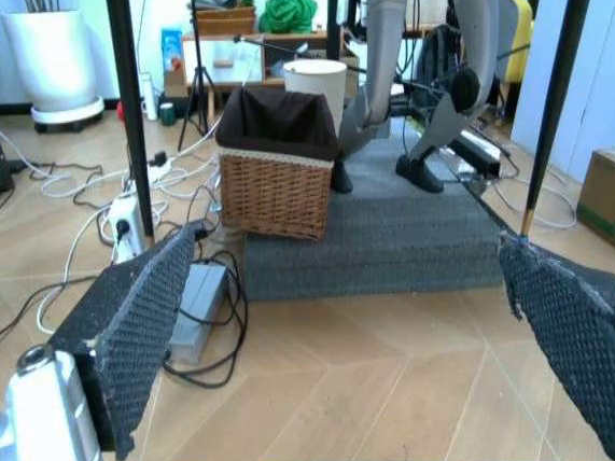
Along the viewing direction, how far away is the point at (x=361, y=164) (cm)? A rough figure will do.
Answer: 142 centimetres
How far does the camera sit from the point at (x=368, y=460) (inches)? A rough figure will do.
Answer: 26 inches
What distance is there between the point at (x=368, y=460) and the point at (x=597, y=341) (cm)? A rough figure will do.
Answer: 66 centimetres
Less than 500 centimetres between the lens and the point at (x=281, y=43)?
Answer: Yes
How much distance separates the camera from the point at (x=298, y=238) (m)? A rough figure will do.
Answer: 1.02 metres
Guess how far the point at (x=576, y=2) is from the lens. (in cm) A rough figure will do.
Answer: 93 centimetres
